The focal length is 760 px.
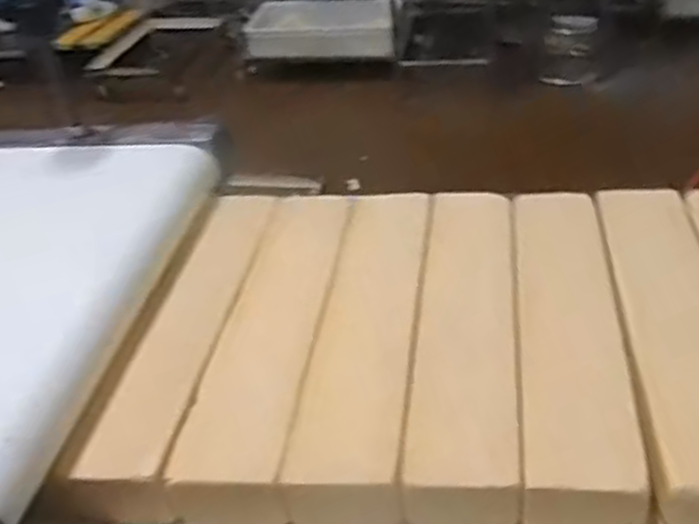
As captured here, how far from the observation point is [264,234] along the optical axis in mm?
693

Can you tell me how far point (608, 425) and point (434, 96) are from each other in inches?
98.00

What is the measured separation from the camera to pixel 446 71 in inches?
112.15

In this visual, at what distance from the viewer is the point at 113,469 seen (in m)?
0.488

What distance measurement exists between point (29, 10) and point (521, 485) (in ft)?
8.764

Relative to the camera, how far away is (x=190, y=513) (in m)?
0.498

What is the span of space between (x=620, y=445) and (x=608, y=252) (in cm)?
21.2

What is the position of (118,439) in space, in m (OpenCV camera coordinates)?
(-0.152, 0.119, 0.508)

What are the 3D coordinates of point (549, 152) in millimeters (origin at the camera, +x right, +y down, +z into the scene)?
(762, -408, 2853)

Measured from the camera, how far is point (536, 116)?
284.0 centimetres

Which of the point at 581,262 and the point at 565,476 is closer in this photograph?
the point at 565,476

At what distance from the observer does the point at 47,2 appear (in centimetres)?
267.1

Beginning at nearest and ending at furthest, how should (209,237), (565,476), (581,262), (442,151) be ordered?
(565,476)
(581,262)
(209,237)
(442,151)

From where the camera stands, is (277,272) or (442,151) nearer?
(277,272)

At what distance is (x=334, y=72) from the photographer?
2874 millimetres

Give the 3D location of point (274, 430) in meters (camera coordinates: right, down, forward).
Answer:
(-0.049, 0.113, 0.501)

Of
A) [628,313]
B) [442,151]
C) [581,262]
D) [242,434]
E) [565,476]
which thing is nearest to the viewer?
[565,476]

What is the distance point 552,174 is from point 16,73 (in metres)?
1.915

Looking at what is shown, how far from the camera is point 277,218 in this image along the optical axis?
0.715m

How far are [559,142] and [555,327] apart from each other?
95.77 inches

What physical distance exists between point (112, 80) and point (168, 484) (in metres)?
2.482

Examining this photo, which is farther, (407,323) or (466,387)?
(407,323)

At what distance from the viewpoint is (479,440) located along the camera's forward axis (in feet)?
1.565
